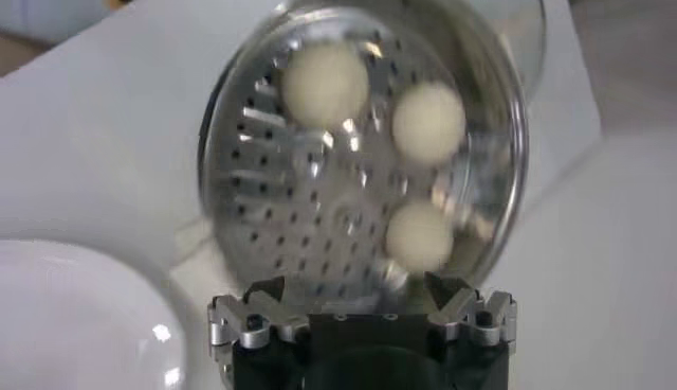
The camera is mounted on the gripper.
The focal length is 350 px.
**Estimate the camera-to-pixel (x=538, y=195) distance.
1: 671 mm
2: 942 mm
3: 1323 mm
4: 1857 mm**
1

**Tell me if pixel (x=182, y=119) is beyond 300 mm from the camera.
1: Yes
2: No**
1

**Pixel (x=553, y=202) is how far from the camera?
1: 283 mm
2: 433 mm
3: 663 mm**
3

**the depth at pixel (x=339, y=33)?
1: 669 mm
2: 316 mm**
2

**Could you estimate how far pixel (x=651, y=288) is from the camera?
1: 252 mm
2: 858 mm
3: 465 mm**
3

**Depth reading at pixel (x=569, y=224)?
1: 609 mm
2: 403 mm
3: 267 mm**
1

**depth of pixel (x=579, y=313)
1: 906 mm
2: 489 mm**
2

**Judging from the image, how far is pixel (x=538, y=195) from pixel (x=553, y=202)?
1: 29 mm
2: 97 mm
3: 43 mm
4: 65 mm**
1

